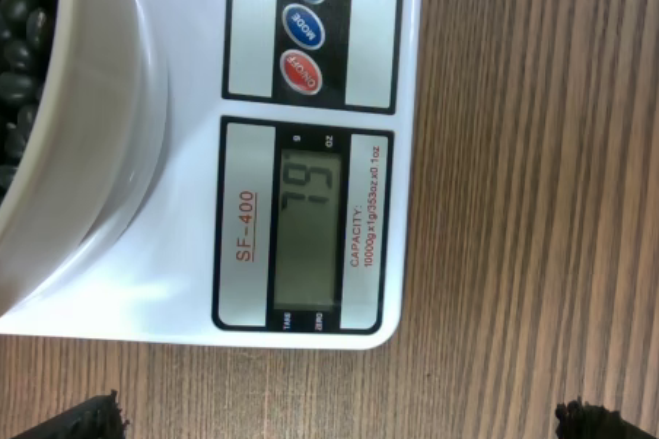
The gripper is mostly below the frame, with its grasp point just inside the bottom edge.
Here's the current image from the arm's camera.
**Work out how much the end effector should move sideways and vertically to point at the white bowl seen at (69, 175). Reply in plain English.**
You point straight at the white bowl after moving 48 mm left and 49 mm up.

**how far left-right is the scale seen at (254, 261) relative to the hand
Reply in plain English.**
The lateral shift required before the jaws line up with the scale is 32 mm left.

